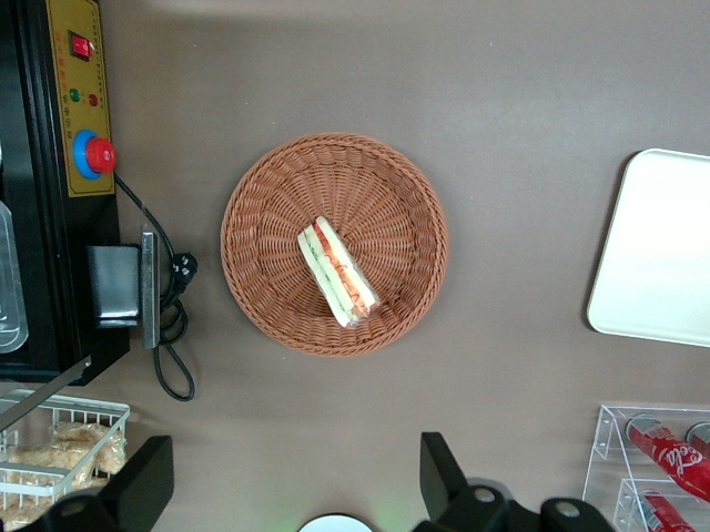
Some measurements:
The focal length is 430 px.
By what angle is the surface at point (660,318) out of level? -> 0°
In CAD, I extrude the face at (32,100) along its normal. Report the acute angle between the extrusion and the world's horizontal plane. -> 34°
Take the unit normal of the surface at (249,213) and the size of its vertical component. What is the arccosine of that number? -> 58°
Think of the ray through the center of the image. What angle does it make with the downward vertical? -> 12°
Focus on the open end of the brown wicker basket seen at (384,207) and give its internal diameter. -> 271 millimeters
